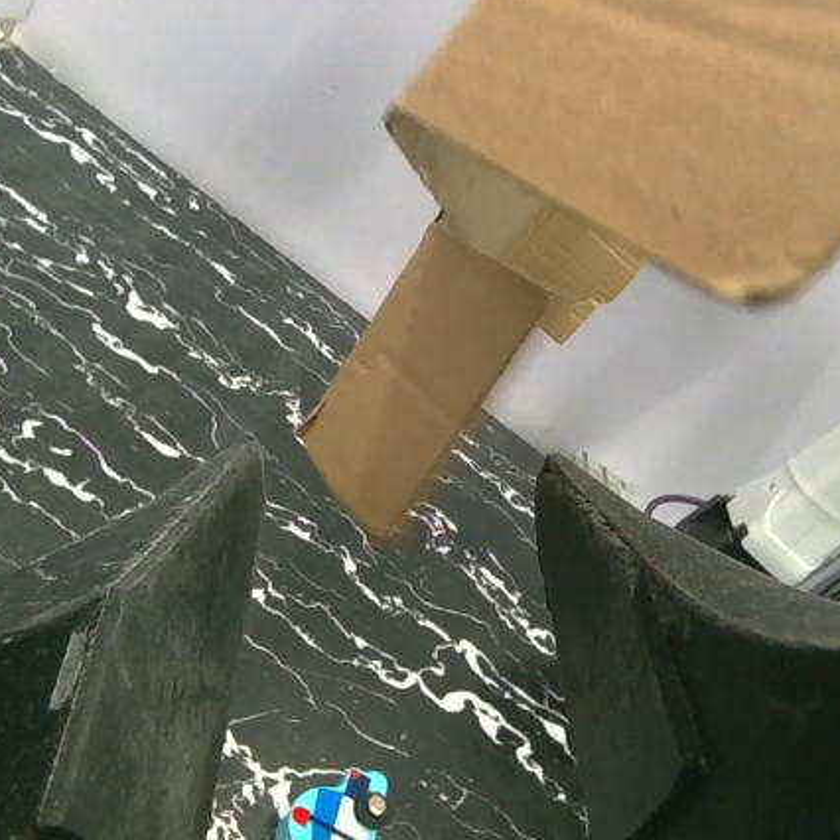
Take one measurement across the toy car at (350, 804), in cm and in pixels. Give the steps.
Physical span ≈ 4.5 cm
Edges: (292, 804), (389, 804)
Span in the image = 389 − 292 = 97 px
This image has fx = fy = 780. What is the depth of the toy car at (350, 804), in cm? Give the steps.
Depth = focal length × physical span ÷ span in the image = 780 × 4.5 ÷ 97 = 36.2 cm
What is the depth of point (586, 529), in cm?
10.6
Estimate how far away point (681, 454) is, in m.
0.86
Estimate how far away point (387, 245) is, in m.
0.79
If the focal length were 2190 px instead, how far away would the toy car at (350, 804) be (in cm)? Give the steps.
Depth = focal length × physical span ÷ span in the image = 2190 × 4.5 ÷ 97 = 101.6 cm
